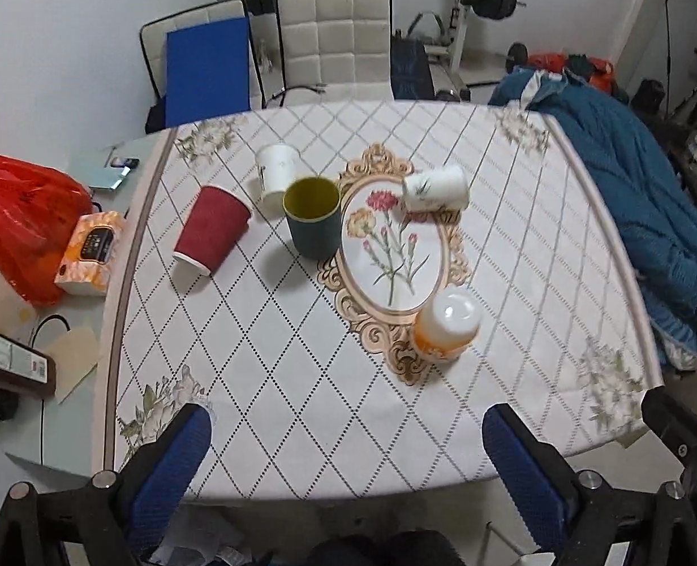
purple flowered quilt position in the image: not found
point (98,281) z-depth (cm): 42
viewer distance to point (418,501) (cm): 93
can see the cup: true
